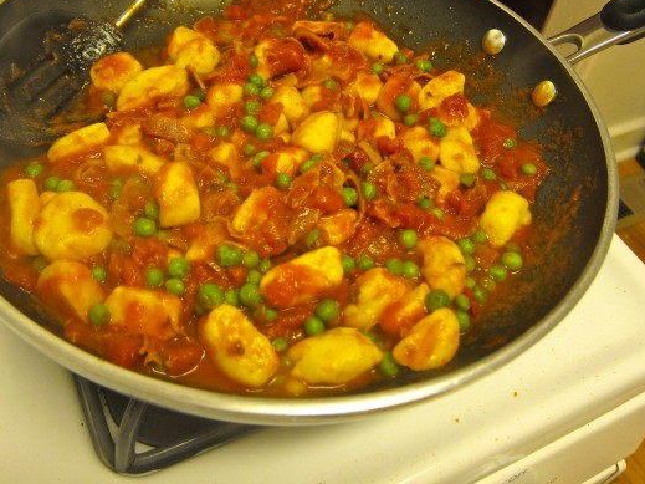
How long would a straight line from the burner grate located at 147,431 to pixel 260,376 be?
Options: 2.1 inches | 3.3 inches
2.1 inches
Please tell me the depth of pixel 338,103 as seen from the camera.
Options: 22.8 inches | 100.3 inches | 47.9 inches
22.8 inches
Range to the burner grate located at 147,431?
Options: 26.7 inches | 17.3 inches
17.3 inches
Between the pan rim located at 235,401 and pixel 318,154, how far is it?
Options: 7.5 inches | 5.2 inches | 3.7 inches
7.5 inches
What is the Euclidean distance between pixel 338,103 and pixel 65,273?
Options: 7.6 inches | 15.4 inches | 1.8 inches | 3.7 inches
7.6 inches
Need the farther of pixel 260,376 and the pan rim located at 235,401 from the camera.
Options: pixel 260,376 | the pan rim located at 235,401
pixel 260,376
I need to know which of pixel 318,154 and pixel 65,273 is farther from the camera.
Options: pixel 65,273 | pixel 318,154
pixel 318,154
